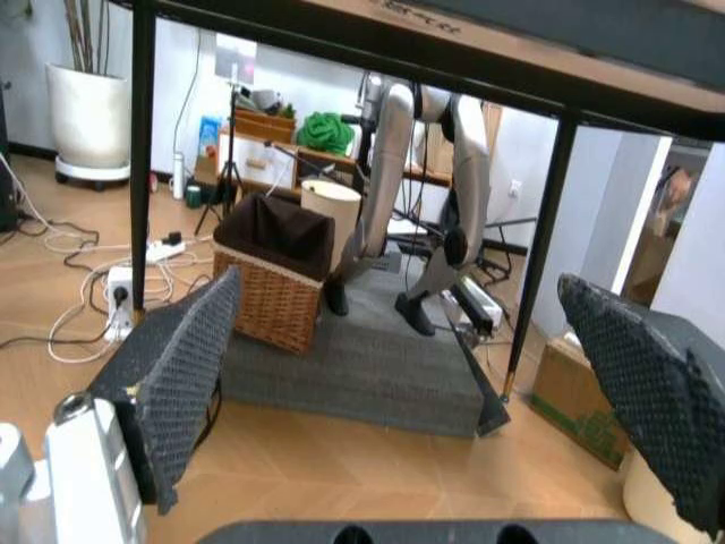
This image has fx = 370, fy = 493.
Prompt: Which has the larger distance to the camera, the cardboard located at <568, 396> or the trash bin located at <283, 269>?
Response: cardboard

